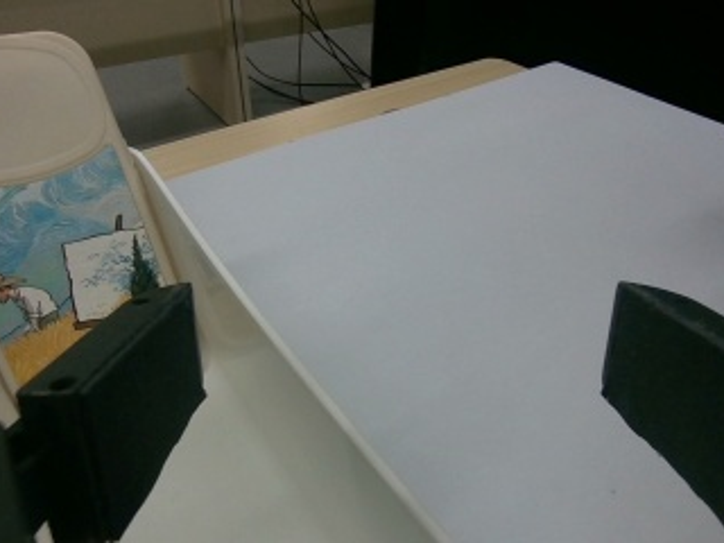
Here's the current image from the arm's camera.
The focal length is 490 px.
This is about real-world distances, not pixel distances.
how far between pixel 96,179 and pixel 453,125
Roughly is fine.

36 centimetres

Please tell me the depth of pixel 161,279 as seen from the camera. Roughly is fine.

24 centimetres

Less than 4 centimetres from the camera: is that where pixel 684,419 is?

no

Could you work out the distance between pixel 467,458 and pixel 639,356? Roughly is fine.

16 centimetres

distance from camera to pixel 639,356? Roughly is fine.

9 centimetres

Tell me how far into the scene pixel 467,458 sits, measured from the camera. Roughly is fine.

23 centimetres

